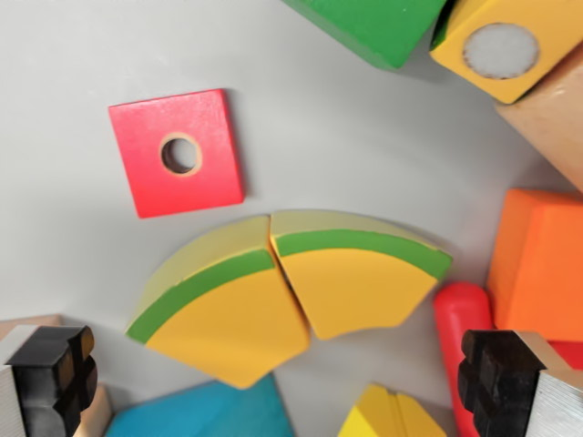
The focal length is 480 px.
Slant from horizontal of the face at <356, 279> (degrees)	9
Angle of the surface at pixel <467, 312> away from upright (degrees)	79
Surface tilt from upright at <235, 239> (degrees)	4
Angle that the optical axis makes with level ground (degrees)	73
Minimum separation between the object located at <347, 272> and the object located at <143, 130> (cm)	1.1
